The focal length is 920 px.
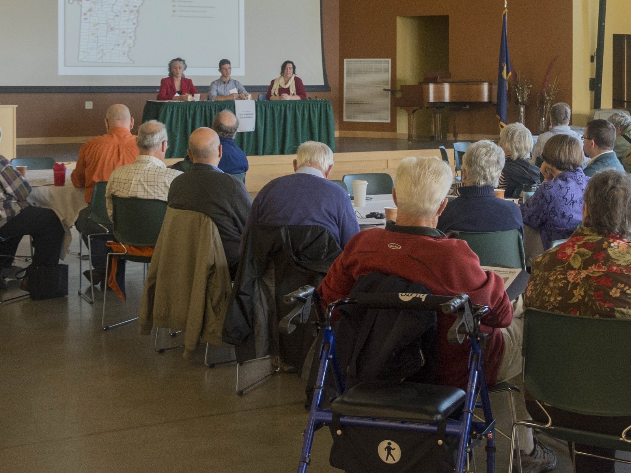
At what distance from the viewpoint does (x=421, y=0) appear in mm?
15218

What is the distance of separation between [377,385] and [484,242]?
1.47 m

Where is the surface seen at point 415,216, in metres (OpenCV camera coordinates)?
(0.31, -0.06, 2.86)

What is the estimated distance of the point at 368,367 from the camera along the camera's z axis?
2570mm

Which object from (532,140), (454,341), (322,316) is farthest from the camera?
(532,140)

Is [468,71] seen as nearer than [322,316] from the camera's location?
No

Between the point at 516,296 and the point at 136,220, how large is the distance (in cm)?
278

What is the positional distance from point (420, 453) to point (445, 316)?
1.29 feet

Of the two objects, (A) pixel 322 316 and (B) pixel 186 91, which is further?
(B) pixel 186 91

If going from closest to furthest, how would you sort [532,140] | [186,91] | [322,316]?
1. [322,316]
2. [532,140]
3. [186,91]

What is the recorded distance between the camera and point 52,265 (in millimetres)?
6314

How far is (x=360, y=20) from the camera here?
1596 cm

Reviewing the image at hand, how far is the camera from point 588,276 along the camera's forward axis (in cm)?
236

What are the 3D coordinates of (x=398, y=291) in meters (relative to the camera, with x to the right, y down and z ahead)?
(0.24, 0.16, 2.65)

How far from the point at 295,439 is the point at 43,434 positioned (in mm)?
1006

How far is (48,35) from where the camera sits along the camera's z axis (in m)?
13.9

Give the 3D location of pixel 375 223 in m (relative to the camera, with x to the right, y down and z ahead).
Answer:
(0.31, -0.07, 4.68)

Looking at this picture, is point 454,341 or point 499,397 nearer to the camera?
point 454,341

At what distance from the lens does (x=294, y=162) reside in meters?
4.55

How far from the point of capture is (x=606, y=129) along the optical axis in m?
5.24

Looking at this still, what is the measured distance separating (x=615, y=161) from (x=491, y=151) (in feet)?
4.66

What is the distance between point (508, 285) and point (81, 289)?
4.18 m

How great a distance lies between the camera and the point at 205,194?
14.5 feet
